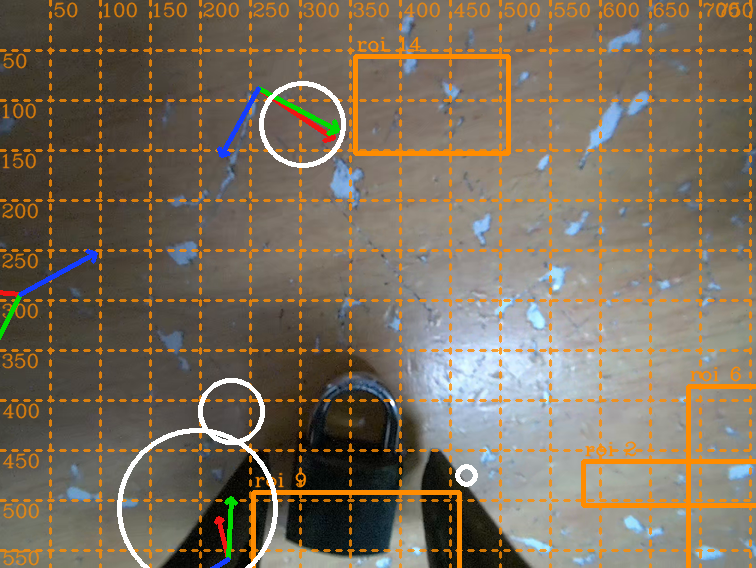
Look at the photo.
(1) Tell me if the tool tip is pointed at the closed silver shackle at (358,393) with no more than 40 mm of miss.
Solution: yes
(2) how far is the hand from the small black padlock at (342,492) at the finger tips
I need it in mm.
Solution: 5
